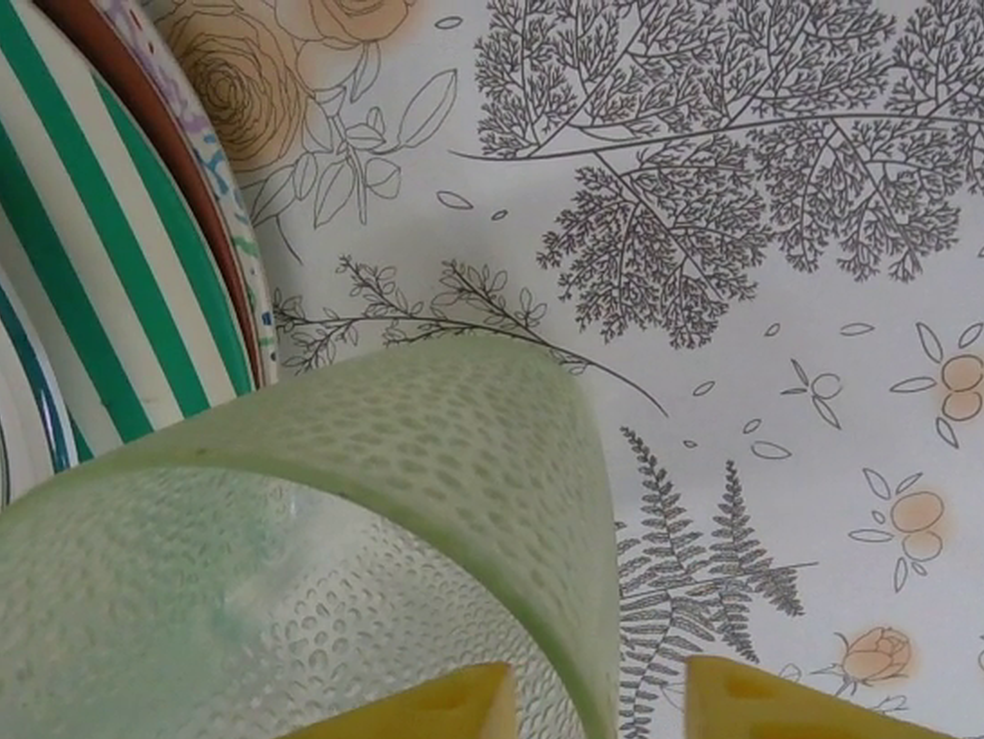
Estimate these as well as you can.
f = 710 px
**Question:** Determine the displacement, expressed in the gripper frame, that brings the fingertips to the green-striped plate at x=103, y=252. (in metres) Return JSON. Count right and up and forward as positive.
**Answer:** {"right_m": -0.115, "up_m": 0.039, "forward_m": 0.096}

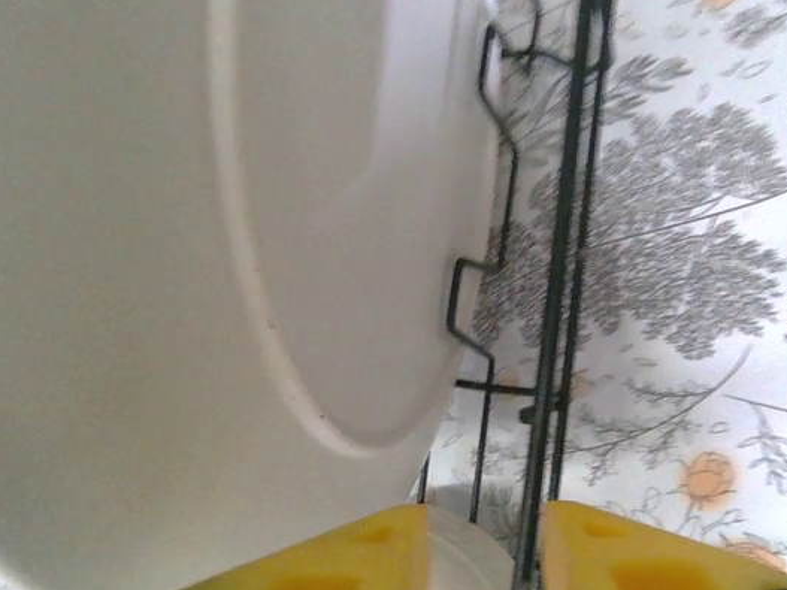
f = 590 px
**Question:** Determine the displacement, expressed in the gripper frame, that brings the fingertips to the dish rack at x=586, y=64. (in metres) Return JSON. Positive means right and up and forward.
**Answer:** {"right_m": 0.027, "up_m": 0.065, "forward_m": 0.093}

